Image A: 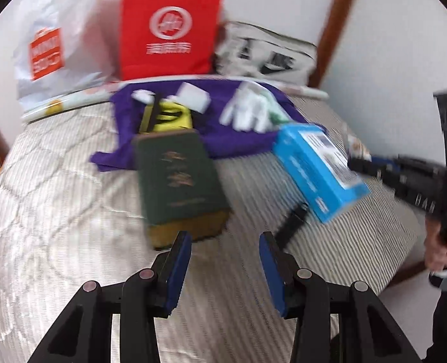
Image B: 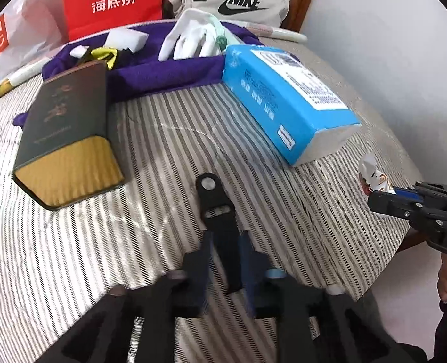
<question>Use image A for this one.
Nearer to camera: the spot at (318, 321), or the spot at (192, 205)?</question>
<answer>Closer: the spot at (318, 321)</answer>
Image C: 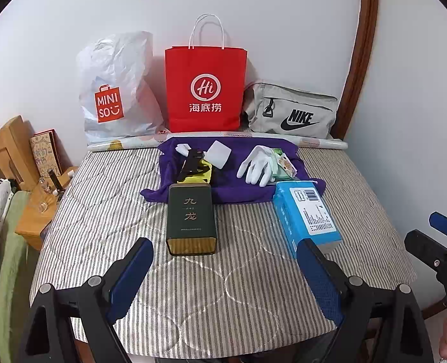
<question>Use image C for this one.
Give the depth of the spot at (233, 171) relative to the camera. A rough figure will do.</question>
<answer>It's roughly 0.49 m from the lens.</answer>
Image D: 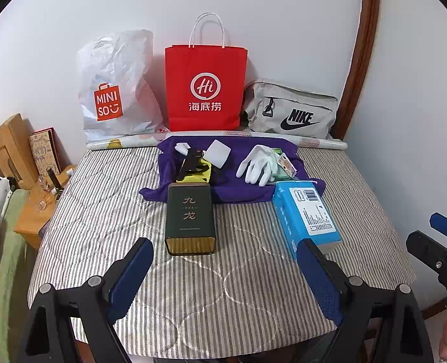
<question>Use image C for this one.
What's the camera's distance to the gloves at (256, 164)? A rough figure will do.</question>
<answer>It's 0.46 m away.</answer>
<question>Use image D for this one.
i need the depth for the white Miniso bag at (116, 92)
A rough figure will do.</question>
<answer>About 0.43 m.</answer>
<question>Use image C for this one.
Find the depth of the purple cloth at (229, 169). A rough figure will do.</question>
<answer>0.50 m.</answer>
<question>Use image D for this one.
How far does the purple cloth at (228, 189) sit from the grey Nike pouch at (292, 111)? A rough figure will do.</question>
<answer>Just about 0.37 m.</answer>
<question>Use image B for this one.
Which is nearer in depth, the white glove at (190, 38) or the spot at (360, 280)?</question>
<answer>The spot at (360, 280) is the nearer one.</answer>
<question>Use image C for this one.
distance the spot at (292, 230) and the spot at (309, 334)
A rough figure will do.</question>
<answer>0.19 m or so.</answer>
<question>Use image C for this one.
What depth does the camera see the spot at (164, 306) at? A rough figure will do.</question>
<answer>Somewhere near 0.26 m.</answer>
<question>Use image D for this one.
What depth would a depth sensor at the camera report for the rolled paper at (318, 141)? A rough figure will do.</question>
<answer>The depth is 0.61 m.</answer>
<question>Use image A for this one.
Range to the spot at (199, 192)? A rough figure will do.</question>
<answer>0.18 m or so.</answer>
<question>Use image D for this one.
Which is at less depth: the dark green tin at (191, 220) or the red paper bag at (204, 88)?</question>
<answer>The dark green tin is closer to the camera.</answer>
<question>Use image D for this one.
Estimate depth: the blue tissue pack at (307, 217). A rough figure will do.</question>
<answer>0.33 m or so.</answer>
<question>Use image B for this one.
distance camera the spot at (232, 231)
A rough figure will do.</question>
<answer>0.14 m, roughly.</answer>
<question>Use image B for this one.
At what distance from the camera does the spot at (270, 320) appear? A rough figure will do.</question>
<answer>About 0.11 m from the camera.</answer>
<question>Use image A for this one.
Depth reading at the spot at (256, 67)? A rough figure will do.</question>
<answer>0.46 m or so.</answer>
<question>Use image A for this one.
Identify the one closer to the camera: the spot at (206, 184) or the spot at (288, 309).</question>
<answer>Closer: the spot at (288, 309)</answer>
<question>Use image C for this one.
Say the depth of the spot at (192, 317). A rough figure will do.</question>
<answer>0.25 m from the camera.</answer>
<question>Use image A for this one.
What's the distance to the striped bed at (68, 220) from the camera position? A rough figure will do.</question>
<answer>Approximately 0.19 m.</answer>
